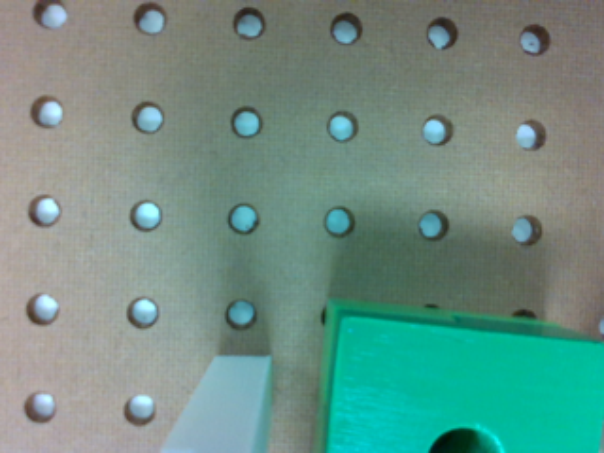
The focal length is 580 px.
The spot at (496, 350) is 3.2 centimetres above the table.
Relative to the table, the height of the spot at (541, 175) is 0.0 centimetres.
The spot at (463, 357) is 3.2 centimetres above the table.
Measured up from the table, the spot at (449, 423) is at 3.2 centimetres.
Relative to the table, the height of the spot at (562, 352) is 3.2 centimetres.
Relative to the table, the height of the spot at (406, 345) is 3.2 centimetres.
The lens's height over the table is 15.4 centimetres.
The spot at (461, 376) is 3.2 centimetres above the table.
